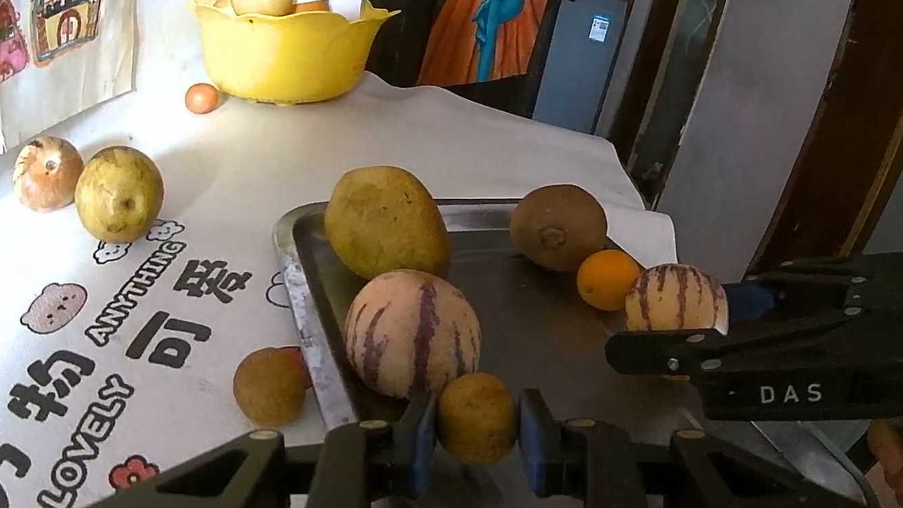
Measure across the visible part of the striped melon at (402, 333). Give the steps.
Actual size ≈ 5.1 cm
Opposite edges: (343, 333), (480, 333)
Size in pixels = 480 − 343 = 137 px
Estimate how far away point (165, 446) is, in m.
0.148
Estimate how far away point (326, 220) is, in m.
0.243
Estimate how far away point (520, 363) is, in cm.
22.5
